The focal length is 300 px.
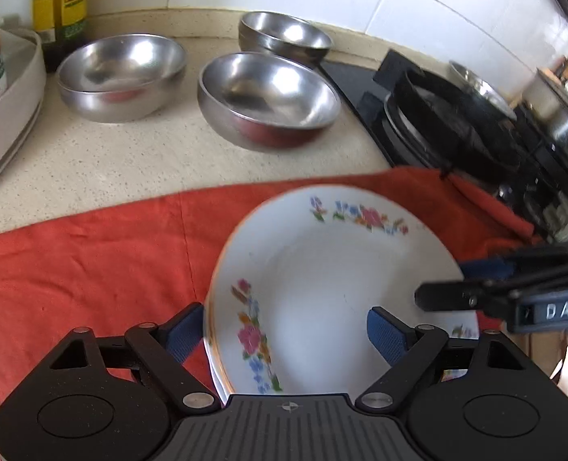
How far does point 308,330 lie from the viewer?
14.9 centimetres

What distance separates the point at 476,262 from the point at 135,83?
314 millimetres

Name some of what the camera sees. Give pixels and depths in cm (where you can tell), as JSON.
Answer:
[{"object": "orange cloth", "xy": [87, 259], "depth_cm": 15.6}, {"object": "pot", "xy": [562, 101]}]

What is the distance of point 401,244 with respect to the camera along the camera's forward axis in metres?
0.187

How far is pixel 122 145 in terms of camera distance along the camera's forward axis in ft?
0.698

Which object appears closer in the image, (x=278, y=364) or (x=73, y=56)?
(x=278, y=364)

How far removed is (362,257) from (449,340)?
0.091 meters

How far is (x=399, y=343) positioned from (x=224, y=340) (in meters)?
0.073

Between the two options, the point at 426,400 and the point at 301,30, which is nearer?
the point at 426,400

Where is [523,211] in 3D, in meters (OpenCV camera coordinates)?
(0.346, -0.031, 0.336)

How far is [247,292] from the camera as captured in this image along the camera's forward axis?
14.1 centimetres

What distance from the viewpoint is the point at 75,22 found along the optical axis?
0.214 m

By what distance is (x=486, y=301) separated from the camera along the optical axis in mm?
127

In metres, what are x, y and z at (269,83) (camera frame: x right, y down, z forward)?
(-0.013, -0.132, 0.248)

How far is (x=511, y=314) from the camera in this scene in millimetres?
106

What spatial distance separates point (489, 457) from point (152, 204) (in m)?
0.206

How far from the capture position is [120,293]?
153 millimetres

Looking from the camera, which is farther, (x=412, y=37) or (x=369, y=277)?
(x=412, y=37)
